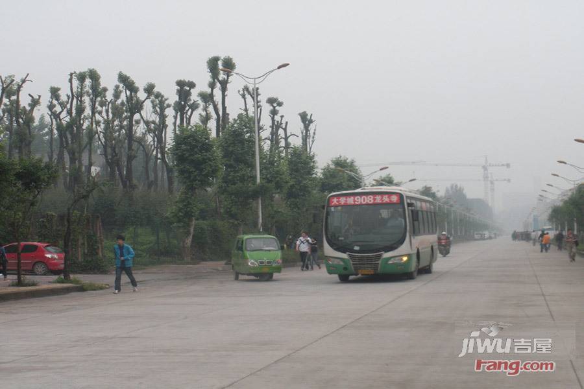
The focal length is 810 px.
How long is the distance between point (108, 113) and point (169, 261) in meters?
26.4

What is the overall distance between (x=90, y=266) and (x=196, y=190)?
886 cm

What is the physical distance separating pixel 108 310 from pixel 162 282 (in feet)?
44.1

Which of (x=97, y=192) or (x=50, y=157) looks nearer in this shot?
(x=97, y=192)

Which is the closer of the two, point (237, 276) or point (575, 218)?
point (237, 276)

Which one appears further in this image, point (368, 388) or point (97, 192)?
point (97, 192)

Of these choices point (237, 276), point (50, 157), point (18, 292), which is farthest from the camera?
point (50, 157)

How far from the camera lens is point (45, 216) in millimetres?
39094

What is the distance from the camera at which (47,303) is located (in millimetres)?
21062

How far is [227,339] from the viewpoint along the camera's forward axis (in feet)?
40.0

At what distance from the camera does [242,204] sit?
147ft

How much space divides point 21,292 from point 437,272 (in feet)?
56.3

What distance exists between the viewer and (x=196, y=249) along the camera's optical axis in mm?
48375

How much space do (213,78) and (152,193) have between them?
32.8 ft

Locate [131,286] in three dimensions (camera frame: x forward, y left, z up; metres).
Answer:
(28.30, 5.62, -3.24)

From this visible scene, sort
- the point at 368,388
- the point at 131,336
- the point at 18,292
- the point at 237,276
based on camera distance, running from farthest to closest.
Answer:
the point at 237,276 → the point at 18,292 → the point at 131,336 → the point at 368,388

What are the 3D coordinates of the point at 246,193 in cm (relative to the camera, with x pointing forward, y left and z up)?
(4359, 247, 5)

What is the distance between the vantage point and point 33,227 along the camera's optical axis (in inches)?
1628

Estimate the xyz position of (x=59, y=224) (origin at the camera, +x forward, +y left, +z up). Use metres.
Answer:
(37.97, 10.92, -1.42)

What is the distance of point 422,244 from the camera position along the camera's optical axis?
29719 millimetres

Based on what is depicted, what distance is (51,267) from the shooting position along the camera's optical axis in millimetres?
35219

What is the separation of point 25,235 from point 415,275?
1809 centimetres

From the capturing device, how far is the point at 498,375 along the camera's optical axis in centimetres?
859
